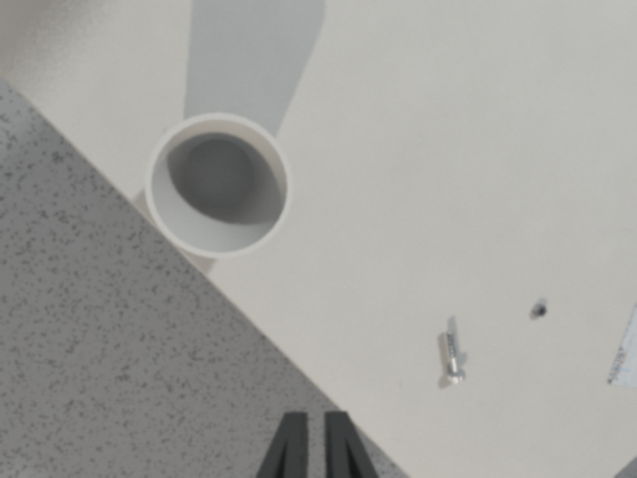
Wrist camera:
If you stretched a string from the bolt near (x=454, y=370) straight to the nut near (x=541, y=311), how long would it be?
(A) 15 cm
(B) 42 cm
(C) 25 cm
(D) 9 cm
D
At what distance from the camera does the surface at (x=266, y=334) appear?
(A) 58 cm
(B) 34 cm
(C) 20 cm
B
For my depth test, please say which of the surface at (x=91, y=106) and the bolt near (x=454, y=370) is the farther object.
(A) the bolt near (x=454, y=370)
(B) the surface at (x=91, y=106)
A
